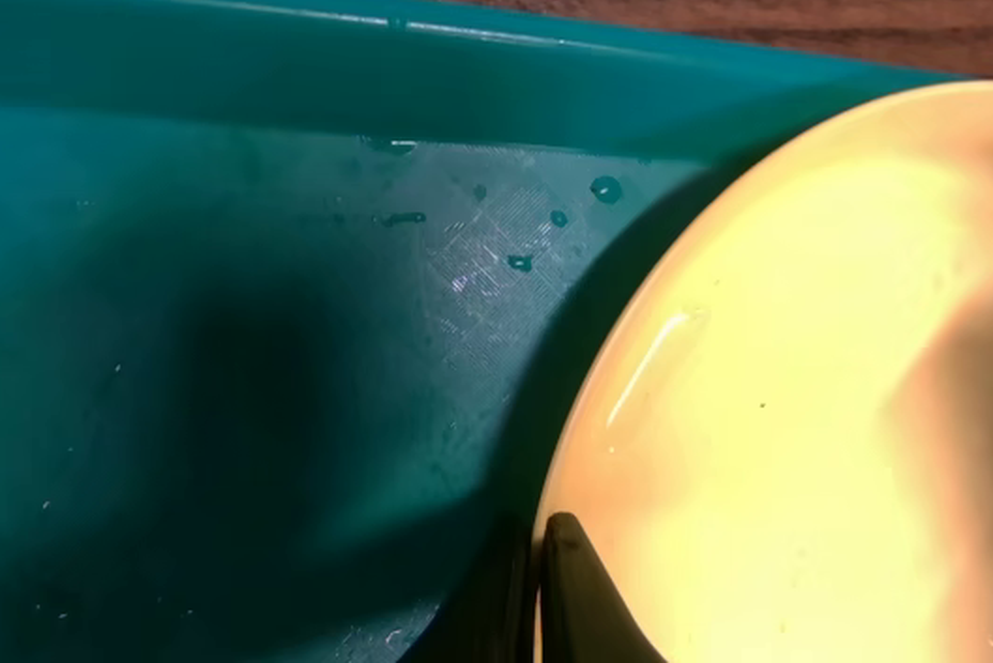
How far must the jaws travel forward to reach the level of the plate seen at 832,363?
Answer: 3.2 centimeters
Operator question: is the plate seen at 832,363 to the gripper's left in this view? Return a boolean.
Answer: false
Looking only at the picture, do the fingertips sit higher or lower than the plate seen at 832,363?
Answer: lower
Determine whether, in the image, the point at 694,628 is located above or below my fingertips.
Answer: below
